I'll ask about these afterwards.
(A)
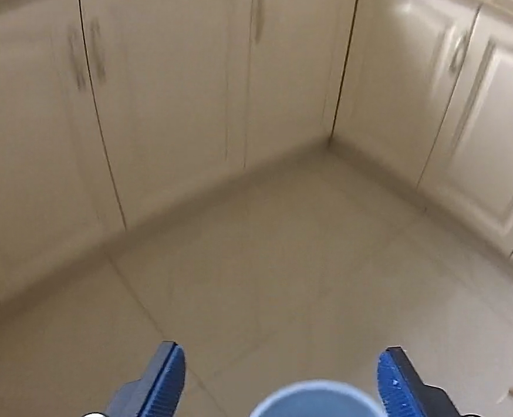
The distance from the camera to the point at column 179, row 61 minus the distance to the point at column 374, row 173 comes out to -65.1 centimetres.
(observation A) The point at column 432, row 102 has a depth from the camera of 109.3 centimetres.
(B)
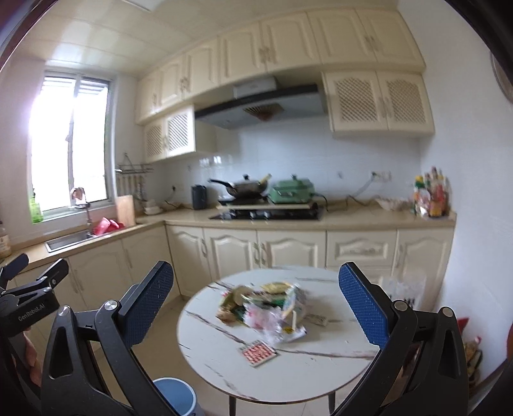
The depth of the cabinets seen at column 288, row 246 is 115.5 centimetres.
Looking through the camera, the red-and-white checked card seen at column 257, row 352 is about 35.3 centimetres away.
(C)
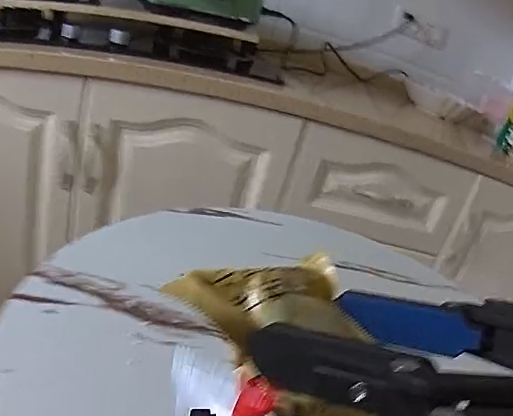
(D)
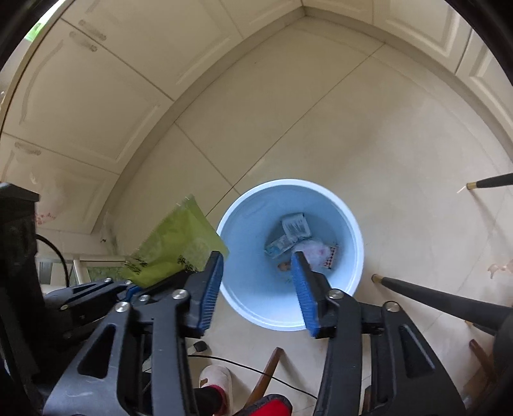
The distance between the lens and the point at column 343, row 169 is 46.1 centimetres.
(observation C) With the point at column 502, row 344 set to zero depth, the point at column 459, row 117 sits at 127.6 centimetres.
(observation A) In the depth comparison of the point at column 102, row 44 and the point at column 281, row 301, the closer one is the point at column 102, row 44.
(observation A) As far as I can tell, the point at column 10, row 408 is 66.3 centimetres from the camera.
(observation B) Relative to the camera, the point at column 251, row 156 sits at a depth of 177.1 centimetres.
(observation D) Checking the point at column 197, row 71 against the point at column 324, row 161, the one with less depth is the point at column 324, row 161.
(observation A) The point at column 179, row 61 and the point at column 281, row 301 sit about 66.6 centimetres from each other.
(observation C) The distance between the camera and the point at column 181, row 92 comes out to 96.9 centimetres.
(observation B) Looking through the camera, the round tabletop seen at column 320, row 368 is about 28.3 centimetres away.
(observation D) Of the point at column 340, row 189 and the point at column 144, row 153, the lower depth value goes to the point at column 340, row 189.
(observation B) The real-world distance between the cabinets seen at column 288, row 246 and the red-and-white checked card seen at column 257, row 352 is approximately 83.0 centimetres.
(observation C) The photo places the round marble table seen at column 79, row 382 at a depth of 34.9 centimetres.
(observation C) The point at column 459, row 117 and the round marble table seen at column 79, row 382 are 137.8 centimetres apart.
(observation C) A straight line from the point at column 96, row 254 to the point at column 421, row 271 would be 44.1 centimetres long.
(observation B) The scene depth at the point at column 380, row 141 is 132.4 centimetres.
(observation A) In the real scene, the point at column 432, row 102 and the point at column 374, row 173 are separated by 41.5 centimetres, point to point.
